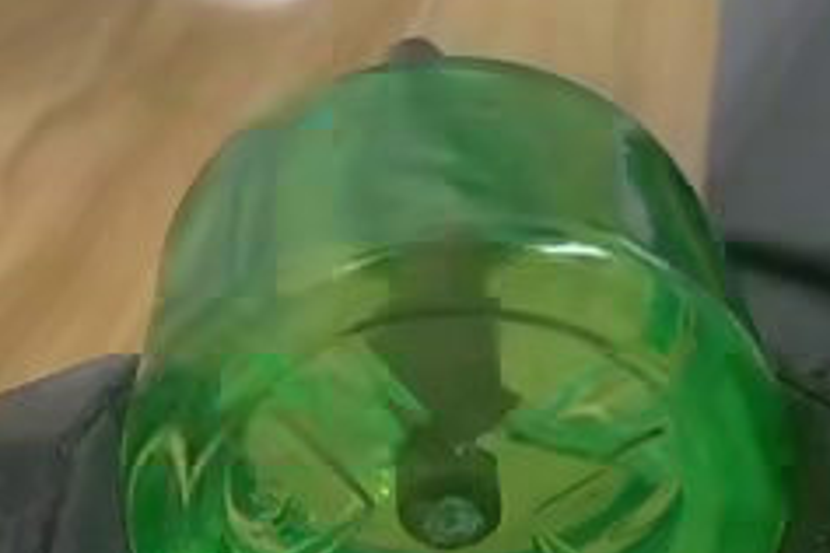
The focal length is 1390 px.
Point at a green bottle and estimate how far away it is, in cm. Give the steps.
Pixel: (460, 456)
Opposite edges: (129, 534), (725, 287)
Size in pixels = sqrt((725 - 129)**2 + (534 - 287)**2) = 645 px
Actual size ~ 4.1 cm
Distance = focal length * actual size / size in pixels = 1390 * 4.1 / 645 = 8.8 cm
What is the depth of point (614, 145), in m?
0.096
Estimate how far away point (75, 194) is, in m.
0.332
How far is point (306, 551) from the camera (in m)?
0.093
